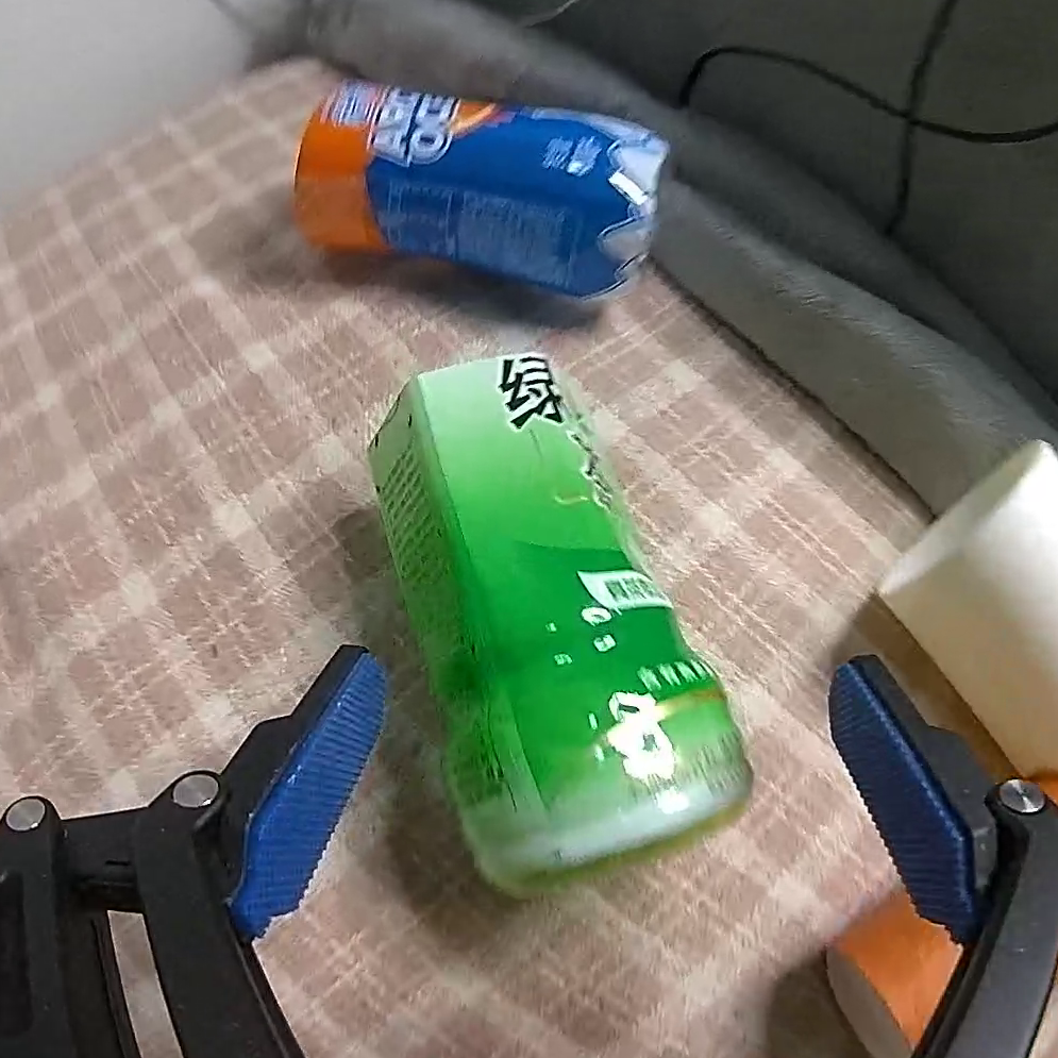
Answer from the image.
> Vertically in the frame, which direction is the blue-and-orange cup near (482, 186) from the white paper cup near (1035, 601): down or up?
up
> The white paper cup near (1035, 601) is where the blue-and-orange cup near (482, 186) has to end up. Which way does it move, left or right?
right
> The translucent green plastic cup near (567, 643) stays where it is. Does the blue-and-orange cup near (482, 186) need to move up or down in the image to get there?
down
> Judging by depth from the camera, is the blue-and-orange cup near (482, 186) farther or closer than the translucent green plastic cup near (567, 643)?
farther
> To place the translucent green plastic cup near (567, 643) at the white paper cup near (1035, 601), which direction across the image would it travel, left or right?
right
> Would you say the translucent green plastic cup near (567, 643) is wider than 0.039 m? Answer yes or no.
yes
